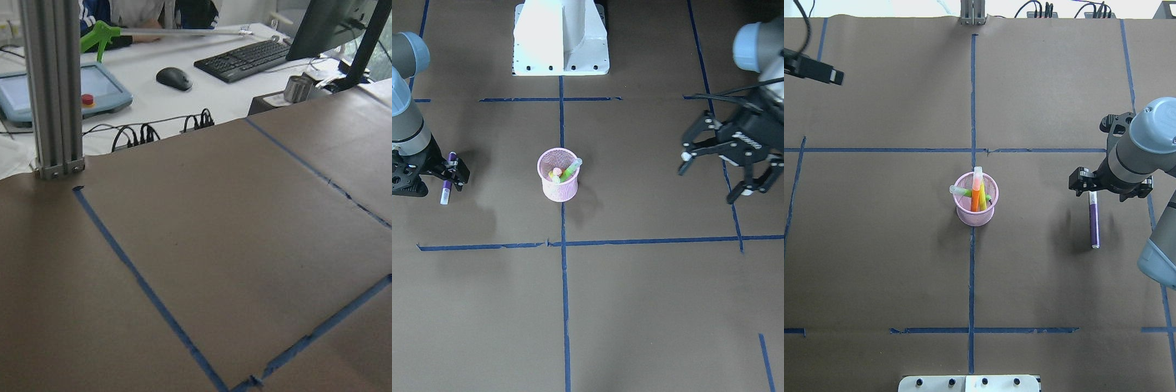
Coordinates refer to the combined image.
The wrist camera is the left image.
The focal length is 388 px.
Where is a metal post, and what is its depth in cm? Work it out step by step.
Pixel: (52, 83)
Opposite edges: (29, 86), (80, 83)
Span in pixels = sqrt((80 - 29)^2 + (86 - 83)^2) = 51 px
Real span: about 5.6 cm
Depth = focal length * real span / span in pixels = 388 * 5.6 / 51 = 42.6 cm
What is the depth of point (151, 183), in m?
0.527
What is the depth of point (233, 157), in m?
0.590
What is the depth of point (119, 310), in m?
0.416
